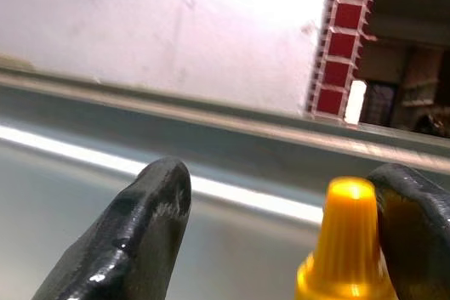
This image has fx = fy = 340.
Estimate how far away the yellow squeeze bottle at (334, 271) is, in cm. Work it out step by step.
True span ~ 2.2 cm
Opposite edges: (298, 271), (384, 271)
Span in pixels = 384 - 298 = 86 px
Distance from the camera = focal length * true span / span in pixels = 340 * 2.2 / 86 = 8.7 cm
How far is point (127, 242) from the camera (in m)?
0.061
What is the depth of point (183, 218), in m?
0.093
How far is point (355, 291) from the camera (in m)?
0.083
